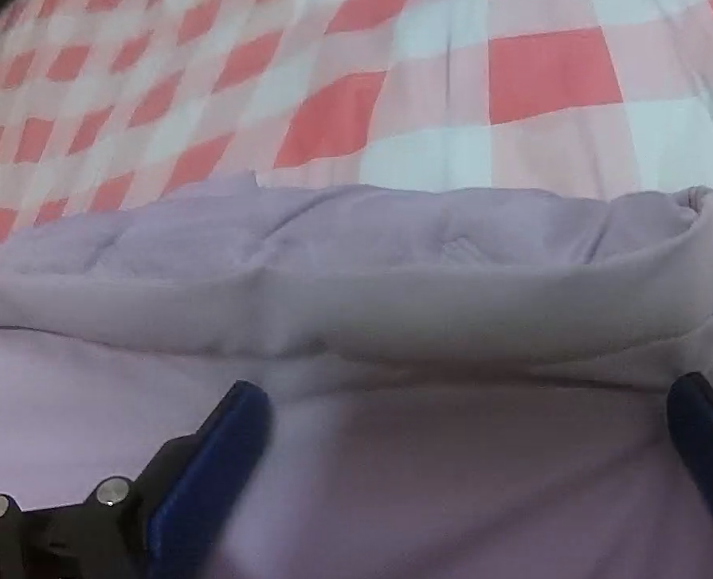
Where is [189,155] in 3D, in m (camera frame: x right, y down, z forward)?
(-0.114, -0.085, 0.305)

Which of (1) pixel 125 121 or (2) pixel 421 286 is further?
(1) pixel 125 121

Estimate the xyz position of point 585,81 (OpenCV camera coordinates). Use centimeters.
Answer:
(8.9, -8.3, 16.7)

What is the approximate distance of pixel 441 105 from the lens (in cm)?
19.9

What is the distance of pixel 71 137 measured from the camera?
0.449 m

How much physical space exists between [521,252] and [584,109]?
0.253ft

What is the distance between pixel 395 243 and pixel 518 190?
45 mm

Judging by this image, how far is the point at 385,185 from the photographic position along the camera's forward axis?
7.57 inches

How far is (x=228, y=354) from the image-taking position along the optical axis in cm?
15.6

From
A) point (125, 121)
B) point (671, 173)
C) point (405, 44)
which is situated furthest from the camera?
point (125, 121)

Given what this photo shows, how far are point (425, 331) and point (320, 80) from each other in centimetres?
19.0

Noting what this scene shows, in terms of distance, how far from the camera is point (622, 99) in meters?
0.155

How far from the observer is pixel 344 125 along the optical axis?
0.741ft

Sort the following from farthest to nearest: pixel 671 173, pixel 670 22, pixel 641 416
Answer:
pixel 670 22 → pixel 671 173 → pixel 641 416

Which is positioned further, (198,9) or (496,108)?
(198,9)

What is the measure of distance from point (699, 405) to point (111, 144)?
45.8cm

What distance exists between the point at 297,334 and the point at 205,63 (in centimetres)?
32.9

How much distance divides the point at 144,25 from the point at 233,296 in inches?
19.85

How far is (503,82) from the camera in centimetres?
18.9

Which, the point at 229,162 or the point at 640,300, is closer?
the point at 640,300

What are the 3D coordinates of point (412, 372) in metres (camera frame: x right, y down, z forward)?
(0.015, 0.023, 0.132)

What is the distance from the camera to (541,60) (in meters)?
0.184

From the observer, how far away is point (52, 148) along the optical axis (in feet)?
1.490
